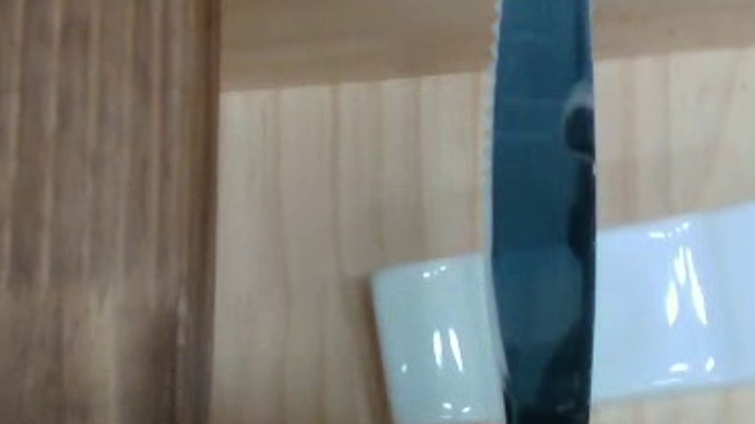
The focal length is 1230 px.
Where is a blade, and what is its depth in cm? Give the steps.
Pixel: (545, 160)
Edge pixels: (494, 203), (594, 203)
Span in the image = 594 − 494 = 100 px
Physical span ≈ 1.4 cm
Distance = focal length × physical span ÷ span in the image = 1230 × 1.4 ÷ 100 = 17.2 cm
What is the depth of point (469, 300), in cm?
32.0
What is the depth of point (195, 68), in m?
0.249
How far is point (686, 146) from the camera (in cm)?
33.4
